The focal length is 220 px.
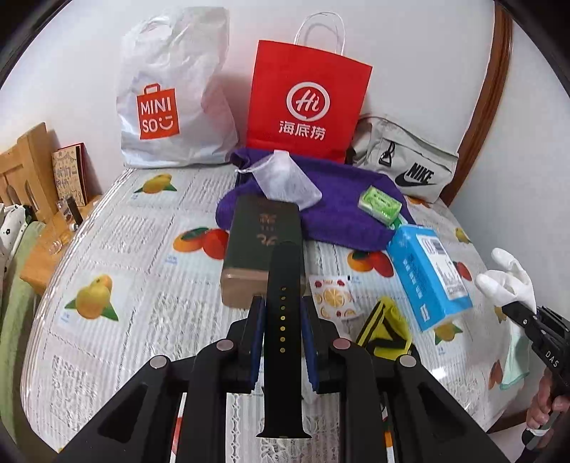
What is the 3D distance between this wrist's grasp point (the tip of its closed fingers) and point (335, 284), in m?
0.16

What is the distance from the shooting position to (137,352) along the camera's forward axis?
6.65 inches

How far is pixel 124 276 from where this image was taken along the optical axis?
0.724ft

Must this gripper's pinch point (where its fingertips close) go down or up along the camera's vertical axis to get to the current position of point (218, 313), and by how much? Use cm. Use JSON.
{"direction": "down", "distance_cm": 3.7}

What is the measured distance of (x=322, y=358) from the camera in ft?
0.24

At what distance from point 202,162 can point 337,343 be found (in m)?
0.41

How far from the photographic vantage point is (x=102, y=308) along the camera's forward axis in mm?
185

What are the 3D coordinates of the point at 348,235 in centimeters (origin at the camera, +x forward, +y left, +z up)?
(30.9, -9.8, 1.8)

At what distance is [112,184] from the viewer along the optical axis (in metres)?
0.33

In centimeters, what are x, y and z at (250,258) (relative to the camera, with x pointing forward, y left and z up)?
(20.3, 2.9, -1.0)

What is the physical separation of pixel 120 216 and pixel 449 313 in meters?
0.50

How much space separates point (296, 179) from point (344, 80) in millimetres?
238

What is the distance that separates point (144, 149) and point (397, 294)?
0.51 meters

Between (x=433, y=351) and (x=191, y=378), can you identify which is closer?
(x=191, y=378)

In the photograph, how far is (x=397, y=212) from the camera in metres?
0.37

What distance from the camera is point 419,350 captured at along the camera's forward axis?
22.5 centimetres

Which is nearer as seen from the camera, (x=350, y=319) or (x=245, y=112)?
(x=350, y=319)

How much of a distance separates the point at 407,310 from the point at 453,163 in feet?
1.68

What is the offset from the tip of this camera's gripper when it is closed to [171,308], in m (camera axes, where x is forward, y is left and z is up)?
(0.082, 0.121, -0.032)

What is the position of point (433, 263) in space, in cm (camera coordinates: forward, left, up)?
(25.5, -21.5, -2.2)

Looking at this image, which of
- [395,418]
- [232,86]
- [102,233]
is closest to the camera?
[395,418]

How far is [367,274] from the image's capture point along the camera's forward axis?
0.30 m

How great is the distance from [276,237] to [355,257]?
15.0 cm

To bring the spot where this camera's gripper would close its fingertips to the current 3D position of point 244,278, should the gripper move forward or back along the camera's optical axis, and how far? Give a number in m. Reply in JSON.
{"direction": "forward", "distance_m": 0.060}

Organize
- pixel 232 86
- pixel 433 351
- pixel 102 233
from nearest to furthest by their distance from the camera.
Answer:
pixel 433 351 < pixel 102 233 < pixel 232 86

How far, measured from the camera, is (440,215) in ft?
1.64

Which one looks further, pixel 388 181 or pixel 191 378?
pixel 388 181
